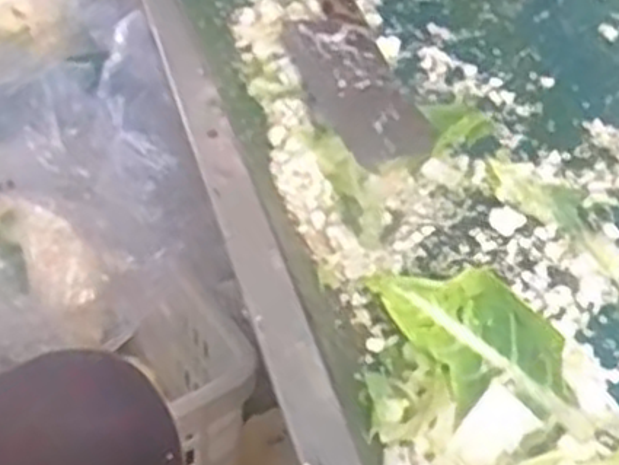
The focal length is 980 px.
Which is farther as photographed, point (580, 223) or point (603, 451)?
point (580, 223)

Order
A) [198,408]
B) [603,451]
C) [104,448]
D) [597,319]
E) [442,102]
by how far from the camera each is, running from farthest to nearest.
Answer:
[442,102]
[198,408]
[597,319]
[603,451]
[104,448]

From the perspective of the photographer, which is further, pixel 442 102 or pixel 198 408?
pixel 442 102

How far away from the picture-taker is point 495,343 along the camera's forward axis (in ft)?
1.99

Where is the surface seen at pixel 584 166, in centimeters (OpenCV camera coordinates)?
(21.5, -5.1, 76.5)

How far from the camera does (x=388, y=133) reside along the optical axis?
0.76 metres

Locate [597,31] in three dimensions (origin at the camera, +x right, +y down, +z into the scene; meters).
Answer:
(0.269, -0.187, 0.918)

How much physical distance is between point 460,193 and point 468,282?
0.14 metres

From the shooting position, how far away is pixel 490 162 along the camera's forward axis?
75.3cm

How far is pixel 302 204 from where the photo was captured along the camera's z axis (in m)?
0.71

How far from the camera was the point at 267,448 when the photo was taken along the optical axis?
88.4 cm

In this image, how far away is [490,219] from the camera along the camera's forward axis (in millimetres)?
710

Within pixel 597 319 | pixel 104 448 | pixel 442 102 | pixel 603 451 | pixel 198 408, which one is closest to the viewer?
pixel 104 448

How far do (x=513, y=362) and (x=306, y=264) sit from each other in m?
0.15

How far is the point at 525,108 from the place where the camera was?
81.8cm

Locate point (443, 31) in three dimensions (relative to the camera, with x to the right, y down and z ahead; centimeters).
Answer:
(12.3, -18.4, 90.2)

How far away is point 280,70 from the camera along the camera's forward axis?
81.9cm

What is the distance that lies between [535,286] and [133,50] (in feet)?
1.23

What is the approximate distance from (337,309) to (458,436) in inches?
4.71

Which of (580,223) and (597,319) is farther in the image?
(580,223)

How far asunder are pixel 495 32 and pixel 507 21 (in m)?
0.02

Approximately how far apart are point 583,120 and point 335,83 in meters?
0.21

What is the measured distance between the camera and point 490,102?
2.700 feet
